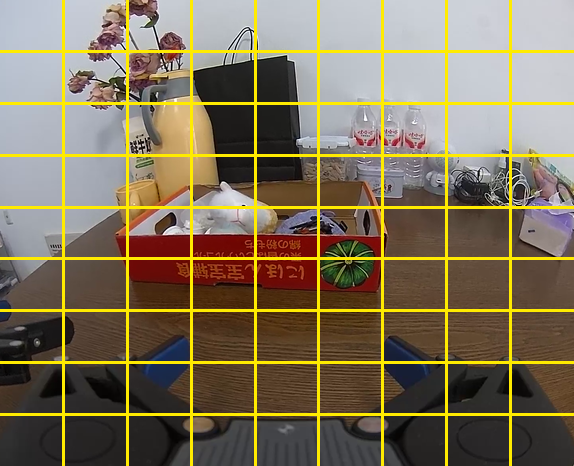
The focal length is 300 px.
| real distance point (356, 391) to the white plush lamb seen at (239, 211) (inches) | 9.4 |
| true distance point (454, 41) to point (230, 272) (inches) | 30.9 |
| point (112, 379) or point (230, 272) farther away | point (230, 272) |
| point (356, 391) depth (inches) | 7.9 |
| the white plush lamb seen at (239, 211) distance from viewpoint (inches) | 13.9 |
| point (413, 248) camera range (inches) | 16.2 |
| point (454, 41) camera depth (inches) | 22.3 |
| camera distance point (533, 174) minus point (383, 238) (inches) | 12.1 |
